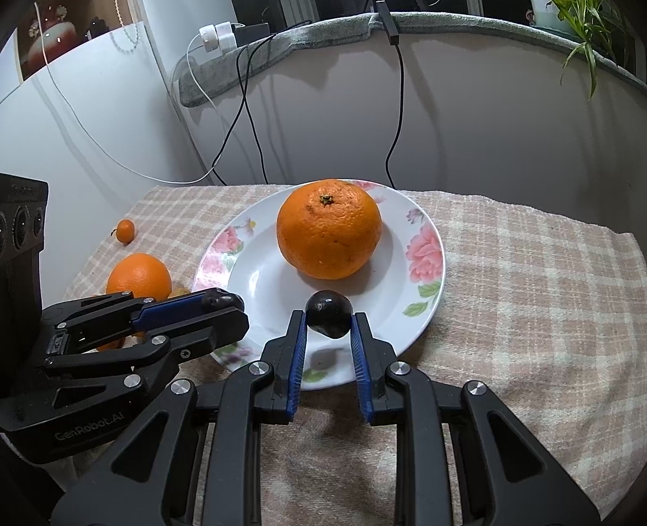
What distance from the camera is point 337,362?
0.127 metres

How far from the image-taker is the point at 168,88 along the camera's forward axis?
400 millimetres

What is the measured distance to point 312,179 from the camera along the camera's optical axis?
19.01 inches

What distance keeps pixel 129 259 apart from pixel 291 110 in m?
0.346

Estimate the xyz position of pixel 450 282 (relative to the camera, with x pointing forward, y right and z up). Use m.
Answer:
(0.168, 0.092, -0.015)

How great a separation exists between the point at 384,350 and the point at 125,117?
23.42 inches

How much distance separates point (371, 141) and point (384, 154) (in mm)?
30

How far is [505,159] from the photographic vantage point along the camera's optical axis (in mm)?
291

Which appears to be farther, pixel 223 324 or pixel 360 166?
pixel 360 166

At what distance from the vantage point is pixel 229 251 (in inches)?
8.07

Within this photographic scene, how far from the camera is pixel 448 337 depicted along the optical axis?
0.470 ft

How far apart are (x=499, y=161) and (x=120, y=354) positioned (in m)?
0.455

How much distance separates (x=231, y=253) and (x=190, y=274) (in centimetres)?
6.8

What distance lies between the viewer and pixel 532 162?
0.267 metres

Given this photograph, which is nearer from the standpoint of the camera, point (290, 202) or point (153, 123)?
point (290, 202)

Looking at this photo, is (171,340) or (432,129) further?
(432,129)

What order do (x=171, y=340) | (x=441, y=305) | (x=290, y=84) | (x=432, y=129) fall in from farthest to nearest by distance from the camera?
(x=290, y=84) → (x=432, y=129) → (x=441, y=305) → (x=171, y=340)

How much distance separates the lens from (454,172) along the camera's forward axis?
35.1cm

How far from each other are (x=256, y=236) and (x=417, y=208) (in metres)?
0.135

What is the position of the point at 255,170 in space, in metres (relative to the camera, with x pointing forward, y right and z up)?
(0.521, -0.149, 0.201)

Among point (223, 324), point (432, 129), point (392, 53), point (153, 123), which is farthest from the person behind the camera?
point (153, 123)

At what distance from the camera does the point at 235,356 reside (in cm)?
13.5

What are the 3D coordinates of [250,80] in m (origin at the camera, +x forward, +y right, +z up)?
(0.351, -0.129, 0.316)
